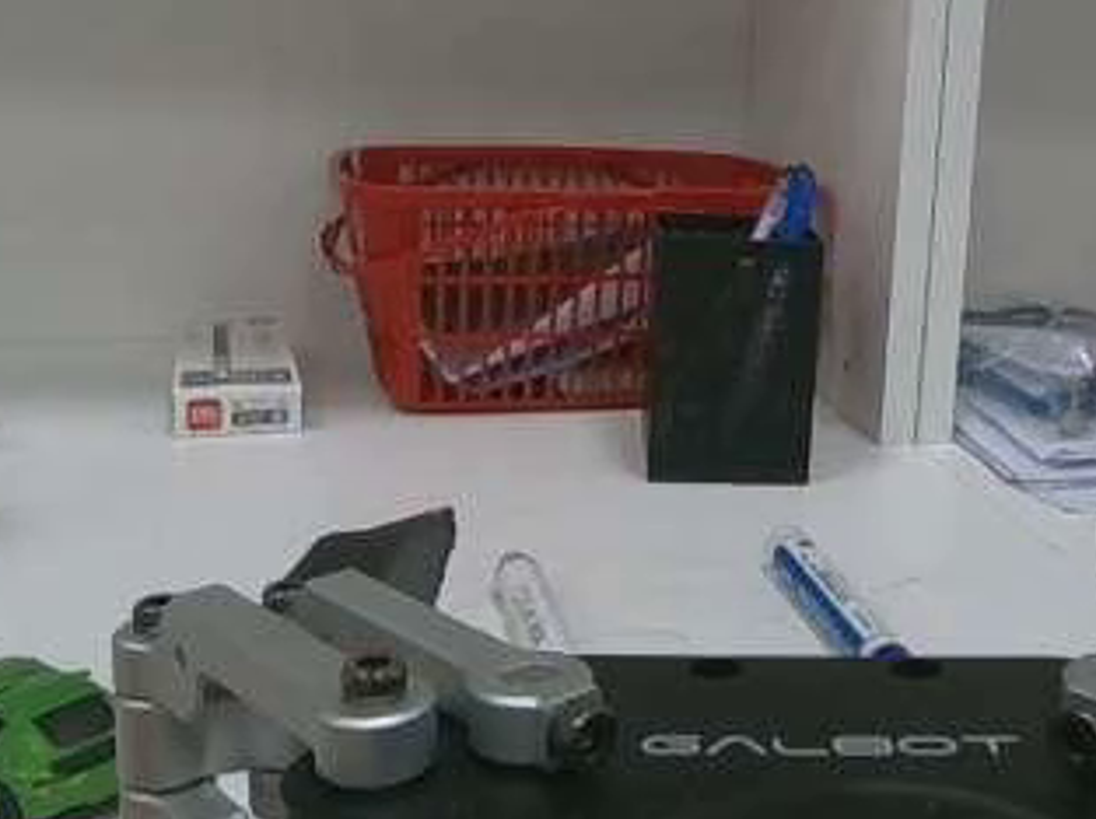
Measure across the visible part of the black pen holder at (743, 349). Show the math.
True size ~ 7.1 cm
Opposite edges: (654, 347), (818, 352)
Apparent size = sqrt((818 - 654)**2 + (352 - 347)**2) = 164 px
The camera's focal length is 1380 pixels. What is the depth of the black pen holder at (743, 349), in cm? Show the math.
Distance from the camera = focal length * true size / apparent size = 1380 * 7.1 / 164 = 59.7 cm
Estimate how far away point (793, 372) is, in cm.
59.4
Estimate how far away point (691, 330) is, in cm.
58.6
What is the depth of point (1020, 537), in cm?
55.6
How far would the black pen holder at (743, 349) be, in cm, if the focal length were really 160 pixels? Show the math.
Distance from the camera = focal length * true size / apparent size = 160 * 7.1 / 164 = 6.9 cm
